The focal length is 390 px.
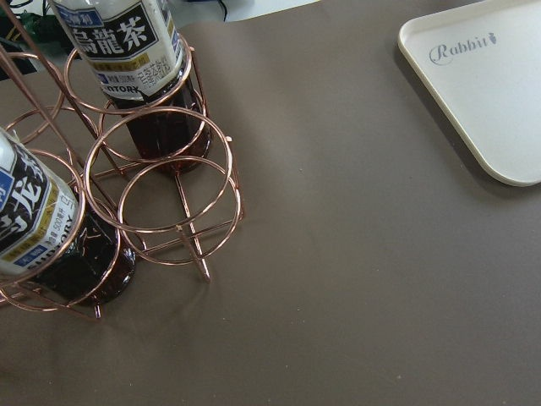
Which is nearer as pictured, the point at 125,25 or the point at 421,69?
the point at 125,25

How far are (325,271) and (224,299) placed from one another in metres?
0.085

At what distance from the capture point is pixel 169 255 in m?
0.327

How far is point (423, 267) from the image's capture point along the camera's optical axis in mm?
323

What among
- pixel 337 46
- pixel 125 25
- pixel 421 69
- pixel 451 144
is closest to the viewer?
pixel 125 25

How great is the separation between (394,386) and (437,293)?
8.0 centimetres

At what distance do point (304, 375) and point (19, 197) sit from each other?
0.718 feet

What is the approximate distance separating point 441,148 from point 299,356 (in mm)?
234

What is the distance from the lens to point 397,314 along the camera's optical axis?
307 millimetres

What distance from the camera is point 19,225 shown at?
176 mm

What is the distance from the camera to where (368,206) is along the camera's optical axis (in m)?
0.348

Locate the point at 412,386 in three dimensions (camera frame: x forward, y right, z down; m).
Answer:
(0.284, 0.103, 0.131)

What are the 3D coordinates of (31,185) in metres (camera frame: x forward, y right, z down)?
(0.177, -0.108, -0.009)

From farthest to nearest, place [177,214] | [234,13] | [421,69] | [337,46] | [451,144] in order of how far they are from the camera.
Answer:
[234,13], [337,46], [421,69], [451,144], [177,214]

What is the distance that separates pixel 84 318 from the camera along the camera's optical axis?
30.3 cm

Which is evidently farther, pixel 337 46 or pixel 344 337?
pixel 337 46

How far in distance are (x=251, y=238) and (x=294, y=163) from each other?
8.4cm

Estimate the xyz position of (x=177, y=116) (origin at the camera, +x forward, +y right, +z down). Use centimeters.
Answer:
(29.2, -7.0, -6.6)

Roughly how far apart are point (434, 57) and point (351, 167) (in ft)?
0.572

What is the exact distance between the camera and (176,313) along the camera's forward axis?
0.307 metres

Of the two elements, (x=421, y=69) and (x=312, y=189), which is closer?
(x=312, y=189)

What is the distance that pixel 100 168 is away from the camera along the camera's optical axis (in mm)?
361

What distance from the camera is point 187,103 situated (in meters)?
0.292
